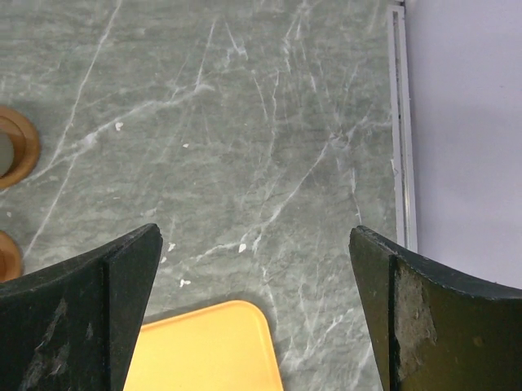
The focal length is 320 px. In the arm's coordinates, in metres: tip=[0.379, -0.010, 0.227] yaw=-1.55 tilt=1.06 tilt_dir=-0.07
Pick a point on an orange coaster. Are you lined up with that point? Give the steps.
Orange coaster: pixel (20, 130)
Spot straight below the gripper: (230, 240)
Offset right in the image ~ -0.223 m
Offset up in the image ~ 0.111 m
Image right, in the arm's axes = (cos(yaw), sin(yaw)) = (cos(-1.55), sin(-1.55)) = (0.021, -1.000)
Image up, in the arm's axes = (-sin(yaw), cos(yaw)) = (1.000, 0.021)
Move = offset right * image right + offset up * image up = -0.223 * (0.021, -1.000) + 0.111 * (1.000, 0.021) = (0.106, 0.225) m
Goal = tip + move = (0.379, -0.010) + (0.106, 0.225) = (0.485, 0.215) m
Distance to move = sqrt(0.106**2 + 0.225**2) = 0.249 m
Lined up (within 0.02 m)? 0.249 >= 0.02, so no
